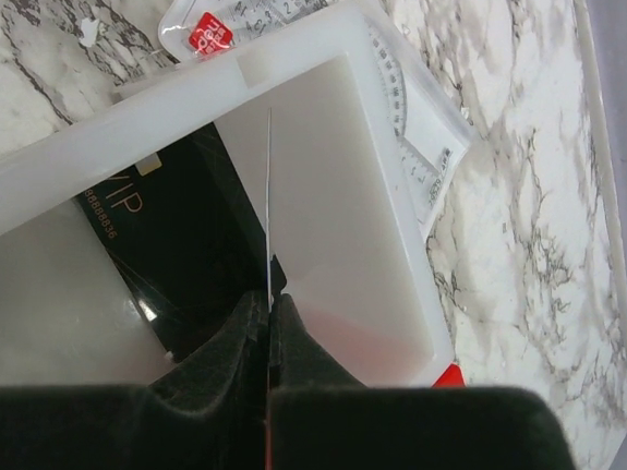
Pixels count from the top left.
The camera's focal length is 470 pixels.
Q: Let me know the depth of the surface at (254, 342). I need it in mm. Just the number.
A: 98
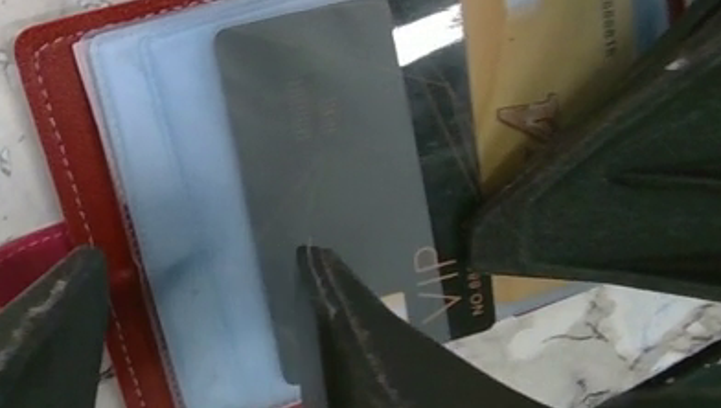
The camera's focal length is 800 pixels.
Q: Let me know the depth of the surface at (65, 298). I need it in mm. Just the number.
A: 108
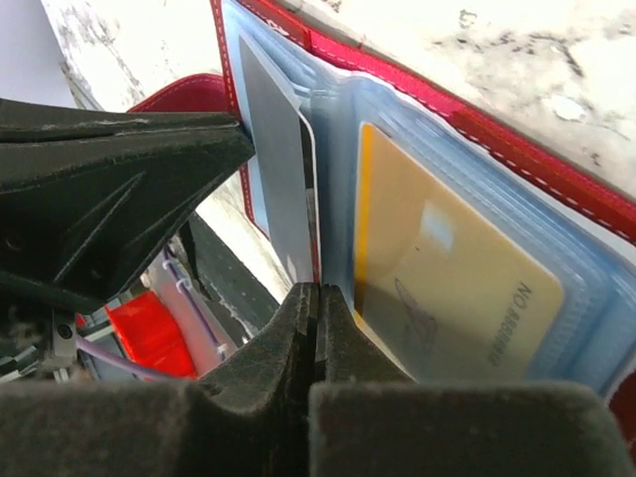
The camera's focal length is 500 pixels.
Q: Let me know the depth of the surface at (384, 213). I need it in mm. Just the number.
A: 112
